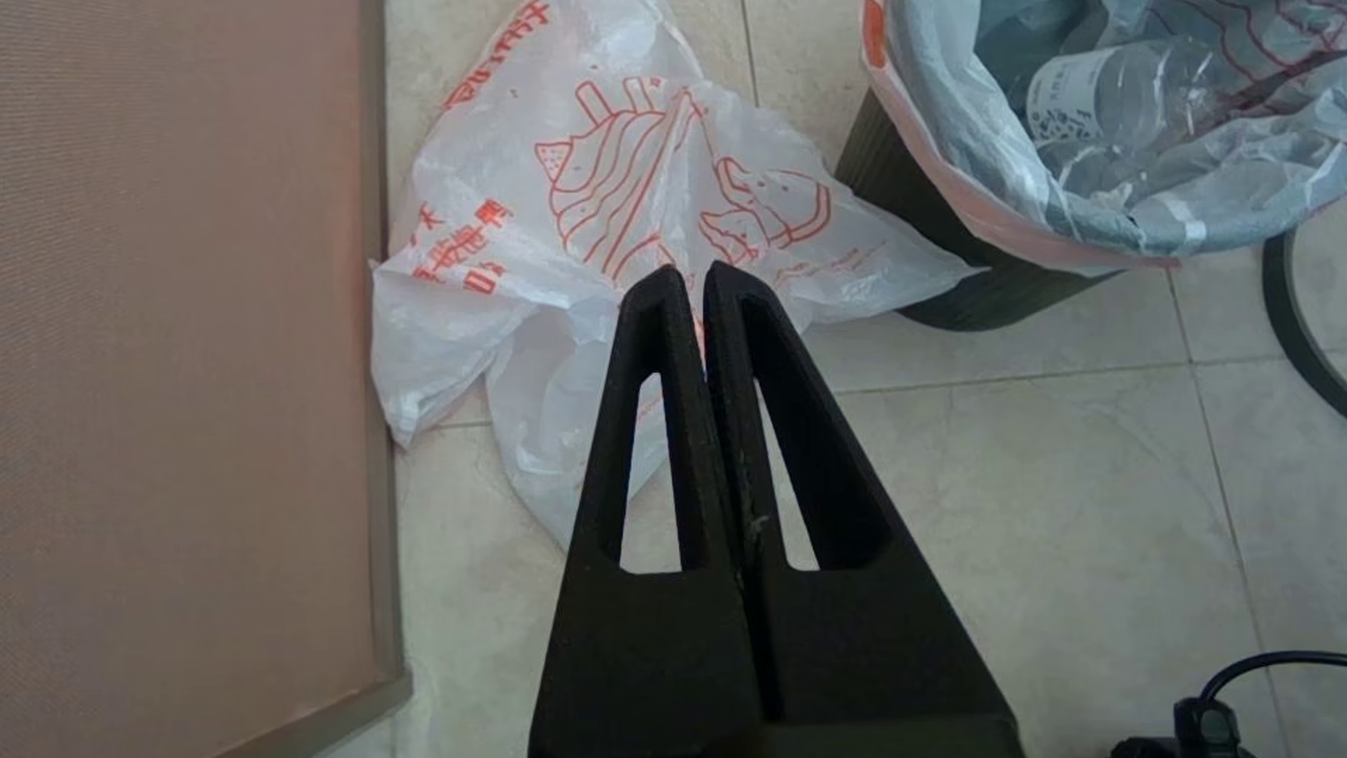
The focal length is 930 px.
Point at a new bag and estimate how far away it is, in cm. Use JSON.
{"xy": [592, 184], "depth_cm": 66.4}
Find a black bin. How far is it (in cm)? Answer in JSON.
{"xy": [958, 281], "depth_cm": 60.9}
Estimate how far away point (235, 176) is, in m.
0.456
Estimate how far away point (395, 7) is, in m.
0.787
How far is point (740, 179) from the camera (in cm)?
63.8
